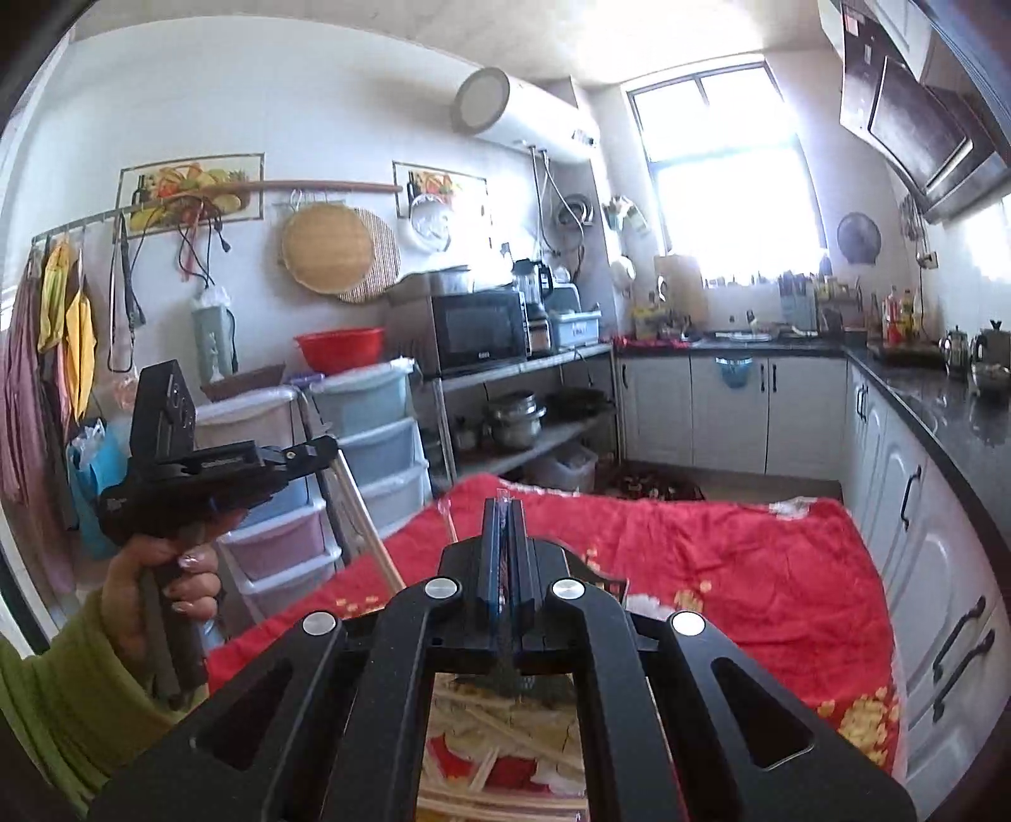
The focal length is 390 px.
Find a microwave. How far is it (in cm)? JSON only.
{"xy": [450, 335], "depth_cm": 126.3}
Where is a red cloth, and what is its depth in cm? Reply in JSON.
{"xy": [788, 580], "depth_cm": 36.4}
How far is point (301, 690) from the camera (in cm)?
4.6
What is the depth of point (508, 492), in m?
0.81
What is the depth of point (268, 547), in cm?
88.8
